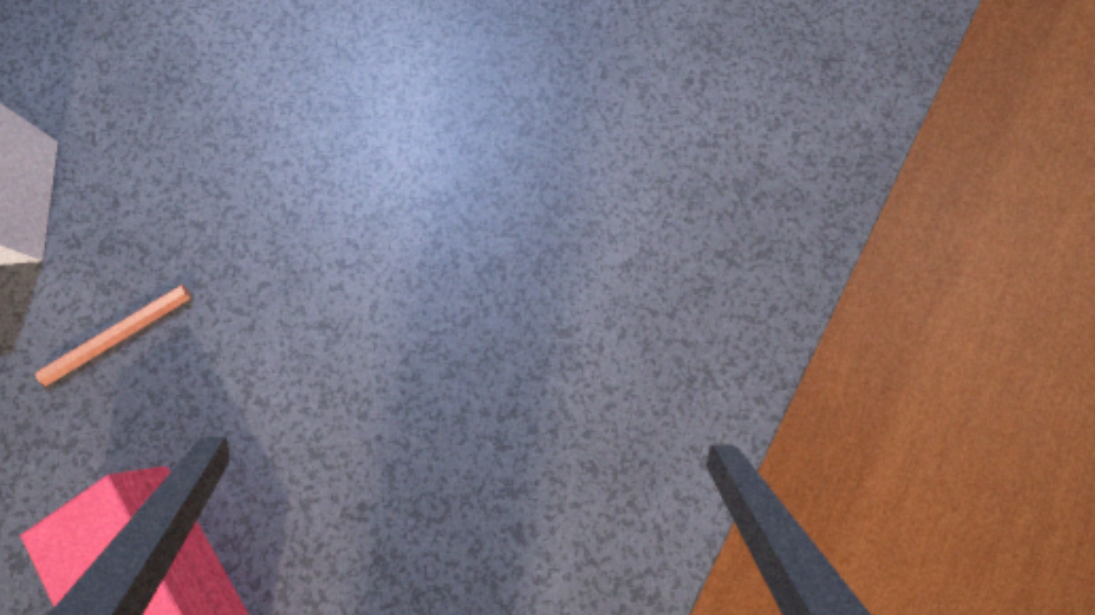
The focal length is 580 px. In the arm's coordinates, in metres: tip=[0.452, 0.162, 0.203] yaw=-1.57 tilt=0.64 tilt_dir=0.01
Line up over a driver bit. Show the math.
Driver bit: pixel (113, 336)
Where the gripper would land if it went straight down: (472, 435)
Gap right in the image ≈ -0.167 m
Gap up in the image ≈ 0.041 m
Image right, in the arm's axes = (cos(yaw), sin(yaw)) = (cos(-1.57), sin(-1.57)) = (0.001, -1.000)
Image up, in the arm's axes = (-sin(yaw), cos(yaw)) = (1.000, 0.001)
Move = gap right * image right + gap up * image up = -0.167 * (0.001, -1.000) + 0.041 * (1.000, 0.001) = (0.041, 0.167) m
New position = tip + move = (0.452, 0.162) + (0.041, 0.167) = (0.493, 0.329) m
Length of the move = sqrt(0.041^2 + 0.167^2) = 0.172 m
Lined up to begin with (within 0.02 m)? 0.172 >= 0.02, so no
